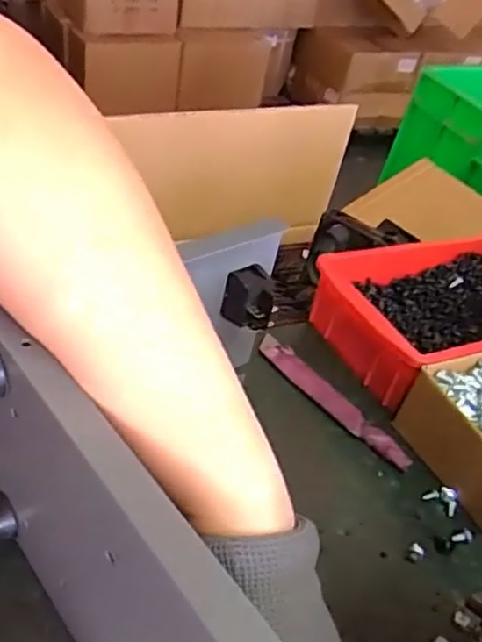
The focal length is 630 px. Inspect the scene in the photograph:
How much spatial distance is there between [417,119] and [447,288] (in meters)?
0.570

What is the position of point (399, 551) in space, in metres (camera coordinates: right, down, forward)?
(0.093, 0.139, 0.386)

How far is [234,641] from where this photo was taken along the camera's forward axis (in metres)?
0.170

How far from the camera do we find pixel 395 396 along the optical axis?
466 mm

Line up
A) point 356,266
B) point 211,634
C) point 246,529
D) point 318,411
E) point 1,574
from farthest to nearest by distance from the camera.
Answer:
point 356,266 → point 318,411 → point 1,574 → point 246,529 → point 211,634

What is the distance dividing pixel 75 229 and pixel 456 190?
77.7 centimetres

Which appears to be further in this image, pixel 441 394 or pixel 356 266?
pixel 356 266

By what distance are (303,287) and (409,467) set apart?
413mm

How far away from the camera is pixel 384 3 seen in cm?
264.9

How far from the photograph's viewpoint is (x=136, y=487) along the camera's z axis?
7.92 inches

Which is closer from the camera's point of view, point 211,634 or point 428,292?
point 211,634

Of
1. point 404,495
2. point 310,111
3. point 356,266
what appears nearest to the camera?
point 404,495

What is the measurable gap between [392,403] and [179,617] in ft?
1.040

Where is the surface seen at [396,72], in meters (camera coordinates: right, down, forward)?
(0.578, -0.950, 2.643)

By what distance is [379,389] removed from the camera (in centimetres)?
48.0

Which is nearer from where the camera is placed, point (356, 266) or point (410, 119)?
point (356, 266)

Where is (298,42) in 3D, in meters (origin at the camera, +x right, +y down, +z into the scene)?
(0.215, -1.136, 2.760)

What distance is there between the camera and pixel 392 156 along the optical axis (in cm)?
111.9

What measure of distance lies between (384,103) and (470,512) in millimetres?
2468

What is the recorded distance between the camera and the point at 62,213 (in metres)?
0.220

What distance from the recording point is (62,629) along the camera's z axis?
0.979ft

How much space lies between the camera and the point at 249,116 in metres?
0.799

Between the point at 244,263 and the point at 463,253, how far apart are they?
290 millimetres
